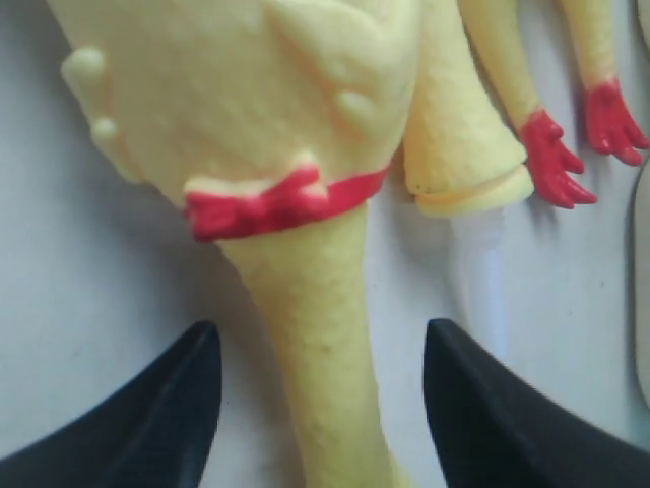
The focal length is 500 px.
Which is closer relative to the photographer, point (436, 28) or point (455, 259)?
point (436, 28)

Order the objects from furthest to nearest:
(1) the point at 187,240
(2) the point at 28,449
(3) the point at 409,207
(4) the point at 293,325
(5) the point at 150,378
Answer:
(3) the point at 409,207 → (1) the point at 187,240 → (4) the point at 293,325 → (5) the point at 150,378 → (2) the point at 28,449

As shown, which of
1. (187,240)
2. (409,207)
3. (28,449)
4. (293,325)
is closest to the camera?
(28,449)

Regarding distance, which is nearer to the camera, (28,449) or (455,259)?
(28,449)

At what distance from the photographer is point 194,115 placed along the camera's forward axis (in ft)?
0.324

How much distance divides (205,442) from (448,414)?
49 mm

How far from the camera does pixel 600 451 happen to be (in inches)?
2.55

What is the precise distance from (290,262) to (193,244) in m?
0.045

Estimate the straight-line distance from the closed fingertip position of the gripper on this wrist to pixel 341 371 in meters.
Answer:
0.009

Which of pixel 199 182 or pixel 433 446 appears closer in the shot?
pixel 199 182

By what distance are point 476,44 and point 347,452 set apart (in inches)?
5.98

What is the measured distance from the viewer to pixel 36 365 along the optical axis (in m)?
0.127

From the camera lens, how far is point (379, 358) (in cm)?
17.9

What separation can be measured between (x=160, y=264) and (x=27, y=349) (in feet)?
0.123

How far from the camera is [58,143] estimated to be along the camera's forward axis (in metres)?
0.129

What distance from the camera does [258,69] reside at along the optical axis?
0.092 meters

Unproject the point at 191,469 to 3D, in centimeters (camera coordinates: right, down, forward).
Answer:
(-2.5, 4.6, 9.4)

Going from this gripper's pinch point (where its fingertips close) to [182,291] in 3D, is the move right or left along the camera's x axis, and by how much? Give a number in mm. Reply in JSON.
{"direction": "left", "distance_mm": 40}

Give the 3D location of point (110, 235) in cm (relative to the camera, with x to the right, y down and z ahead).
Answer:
(-5.7, 0.3, 13.5)

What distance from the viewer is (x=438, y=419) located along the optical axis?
108 mm

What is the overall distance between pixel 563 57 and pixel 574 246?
0.087 meters

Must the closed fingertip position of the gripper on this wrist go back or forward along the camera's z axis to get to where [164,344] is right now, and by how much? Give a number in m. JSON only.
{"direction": "forward", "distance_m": 0.022}

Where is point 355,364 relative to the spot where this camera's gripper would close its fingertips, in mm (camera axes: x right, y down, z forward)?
(9, 4, 7)

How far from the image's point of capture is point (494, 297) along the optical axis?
0.199 metres

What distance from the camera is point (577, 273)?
0.235 m

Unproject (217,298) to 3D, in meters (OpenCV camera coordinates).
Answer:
(-0.031, 0.023, 0.149)

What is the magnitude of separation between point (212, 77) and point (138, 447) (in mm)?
63
